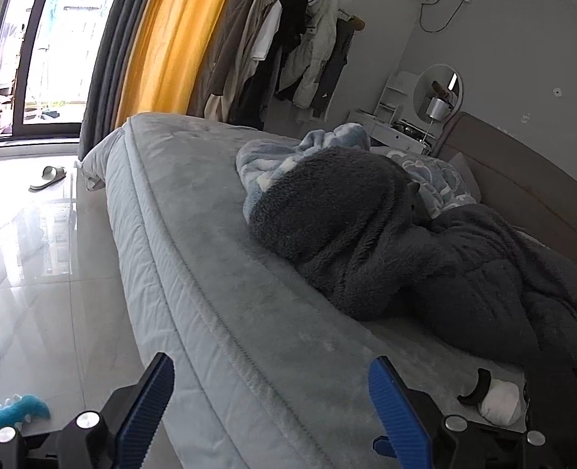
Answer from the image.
1. For my depth test, please say which of the spot at pixel (87, 208) and the spot at pixel (144, 96) is the farther object. Use a full sentence.
Out of the spot at pixel (87, 208) and the spot at pixel (144, 96), the one further from the camera is the spot at pixel (144, 96).
2. Is distance camera to the spot at pixel (261, 453) smaller than 440 millimetres? (yes/no)
Yes.
3. How much deeper does the spot at pixel (336, 182) sit in the image than the spot at pixel (330, 351) in mm? Roughly is fine. Use a full sentence.
The distance from the camera to the spot at pixel (336, 182) minus the distance to the spot at pixel (330, 351) comes out to 61 millimetres.
4. the spot at pixel (139, 269) vs the spot at pixel (117, 422), which is further away
Use a full sentence.
Comparing the spot at pixel (139, 269) with the spot at pixel (117, 422), the object at greater depth is the spot at pixel (139, 269).
5. How far would I have to move to get from the spot at pixel (330, 351) to the spot at pixel (336, 182) in a straight line in mm? Roughly is fine. Use a full sentence.
The actual distance between the spot at pixel (330, 351) and the spot at pixel (336, 182) is close to 185 millimetres.
